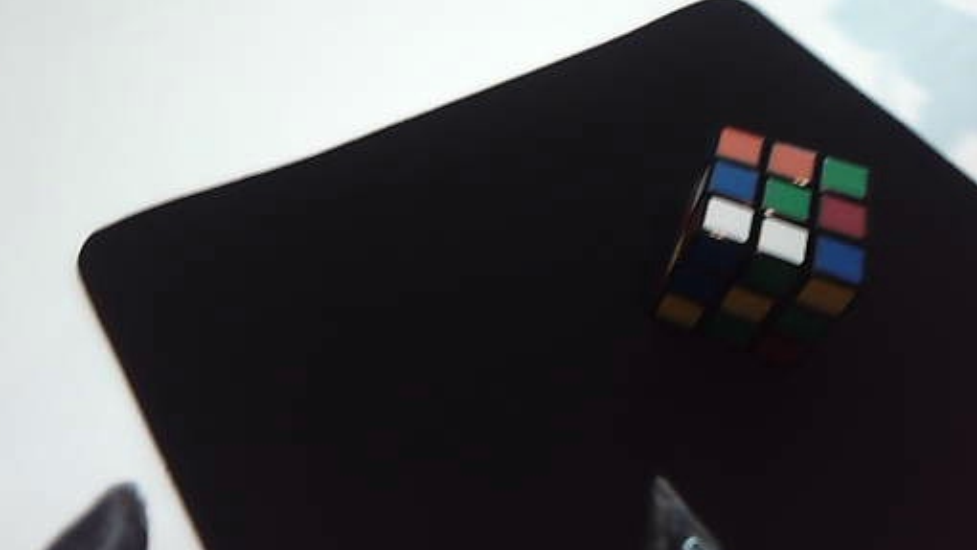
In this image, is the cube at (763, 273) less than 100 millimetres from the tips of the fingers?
No.

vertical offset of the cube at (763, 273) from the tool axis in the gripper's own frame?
97 millimetres down.

